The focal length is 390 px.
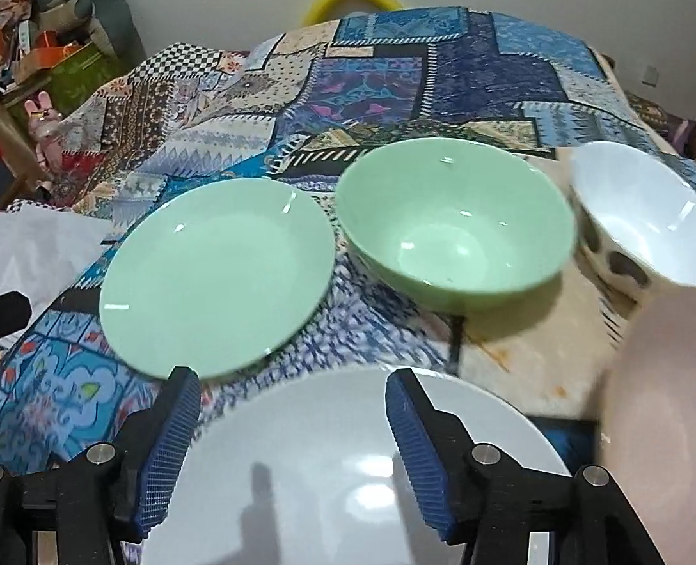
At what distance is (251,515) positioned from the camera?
0.508 ft

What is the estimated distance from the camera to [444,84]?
517 mm

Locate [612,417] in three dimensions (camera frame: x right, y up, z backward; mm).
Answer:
(102, -50, -119)

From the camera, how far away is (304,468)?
0.547 ft

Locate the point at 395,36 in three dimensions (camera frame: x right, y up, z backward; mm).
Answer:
(100, 435, -606)

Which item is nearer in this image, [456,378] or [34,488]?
[34,488]

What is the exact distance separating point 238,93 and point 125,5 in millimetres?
1113

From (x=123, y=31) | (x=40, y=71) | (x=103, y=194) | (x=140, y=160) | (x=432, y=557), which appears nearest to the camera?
(x=432, y=557)

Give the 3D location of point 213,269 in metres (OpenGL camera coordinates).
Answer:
(-0.099, 0.010, -0.280)

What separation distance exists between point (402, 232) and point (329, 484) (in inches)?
6.50

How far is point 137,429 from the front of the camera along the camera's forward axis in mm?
77

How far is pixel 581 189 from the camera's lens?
23.8cm

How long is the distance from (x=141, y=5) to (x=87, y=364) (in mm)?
1615

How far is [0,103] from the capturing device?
0.986 metres

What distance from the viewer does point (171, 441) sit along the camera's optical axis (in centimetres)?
8.1

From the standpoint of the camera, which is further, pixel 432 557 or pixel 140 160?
pixel 140 160

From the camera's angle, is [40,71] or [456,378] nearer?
[456,378]

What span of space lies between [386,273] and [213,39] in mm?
1559

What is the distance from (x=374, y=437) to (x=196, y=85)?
85.1cm

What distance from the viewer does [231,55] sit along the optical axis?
79.0cm

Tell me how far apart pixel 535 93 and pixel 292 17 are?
3.834 feet

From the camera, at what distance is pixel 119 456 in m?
0.066

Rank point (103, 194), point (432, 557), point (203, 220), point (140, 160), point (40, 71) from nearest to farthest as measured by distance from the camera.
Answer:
1. point (432, 557)
2. point (203, 220)
3. point (103, 194)
4. point (140, 160)
5. point (40, 71)
